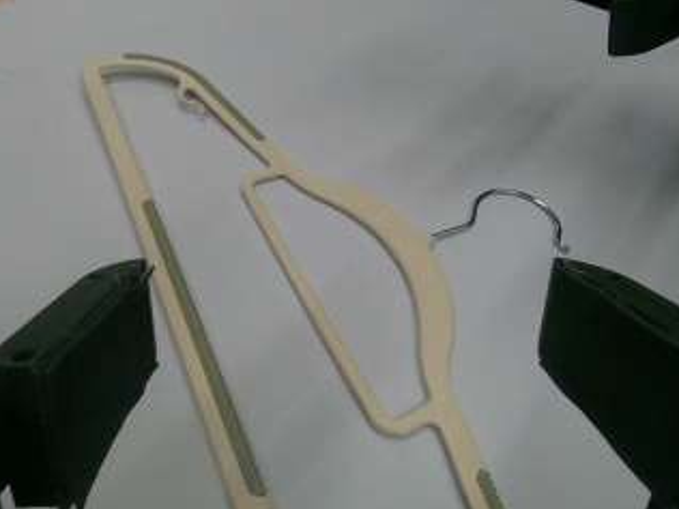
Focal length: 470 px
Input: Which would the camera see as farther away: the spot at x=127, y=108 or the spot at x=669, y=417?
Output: The spot at x=127, y=108
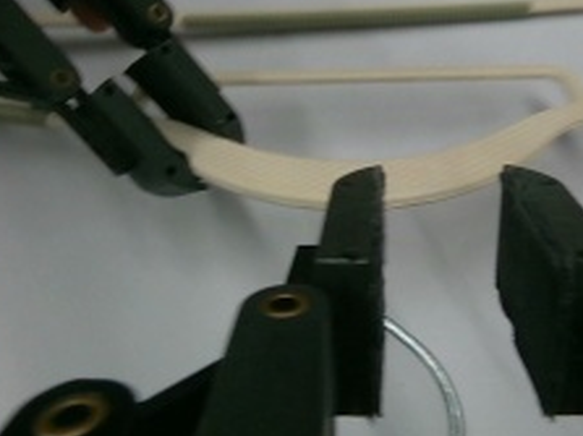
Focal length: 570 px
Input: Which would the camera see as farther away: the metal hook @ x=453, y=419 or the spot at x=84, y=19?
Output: The spot at x=84, y=19
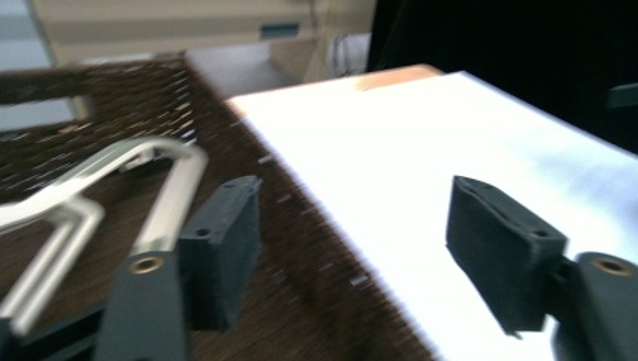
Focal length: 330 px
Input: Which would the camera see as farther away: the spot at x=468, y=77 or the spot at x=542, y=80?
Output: The spot at x=542, y=80
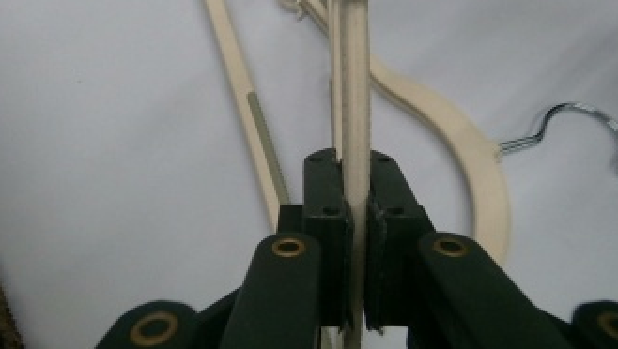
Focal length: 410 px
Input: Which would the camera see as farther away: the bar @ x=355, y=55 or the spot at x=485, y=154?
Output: The spot at x=485, y=154
